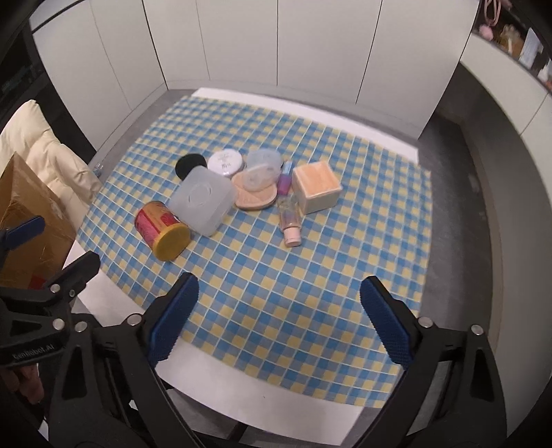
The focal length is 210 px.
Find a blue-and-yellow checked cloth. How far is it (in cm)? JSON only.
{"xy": [311, 276], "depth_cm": 25.4}
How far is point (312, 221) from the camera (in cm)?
28.8
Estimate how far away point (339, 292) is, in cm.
24.5
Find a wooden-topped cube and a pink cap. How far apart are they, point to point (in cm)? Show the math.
Wooden-topped cube: pixel (316, 188), depth ≈ 25.9 cm
Pink cap: pixel (293, 237), depth ≈ 25.6 cm
Difference across the image ≈ 6.7 cm
Depth difference = 25.9 - 25.6 = 0.3 cm
Distance = sqrt(difference across the image^2 + depth difference^2) = sqrt(6.7^2 + 0.3^2) = 6.7 cm
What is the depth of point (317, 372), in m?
0.199
